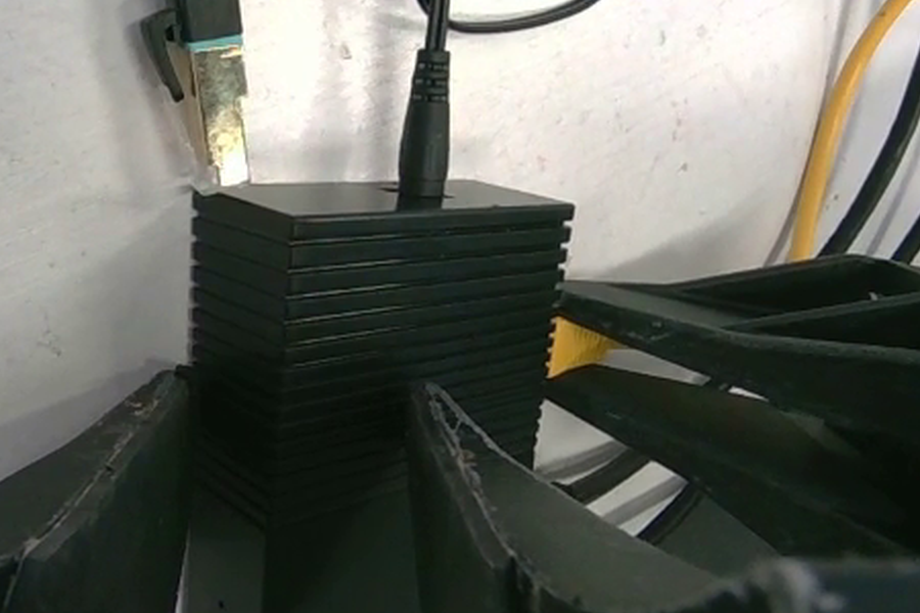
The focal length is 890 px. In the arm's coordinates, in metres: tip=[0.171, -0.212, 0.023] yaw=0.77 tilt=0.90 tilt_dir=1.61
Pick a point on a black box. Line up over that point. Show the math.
Black box: pixel (369, 293)
Where the gripper would land: (299, 395)
Error right in the image ≈ 0.005 m
Error up in the image ≈ 0.018 m
Image right, in the arm's axes = (cos(yaw), sin(yaw)) = (cos(0.77), sin(0.77)) = (0.718, 0.696)
Image up, in the arm's axes = (-sin(yaw), cos(yaw)) = (-0.696, 0.718)
Move = error right × image right + error up × image up = 0.005 × (0.718, 0.696) + 0.018 × (-0.696, 0.718) = (-0.009, 0.016) m
Target = tip + move = (0.171, -0.212) + (-0.009, 0.016) = (0.162, -0.196) m
Distance to move = √((-0.009)² + 0.016²) = 0.018 m
Lined up already (within 0.02 m)? 0.018 < 0.02, so yes
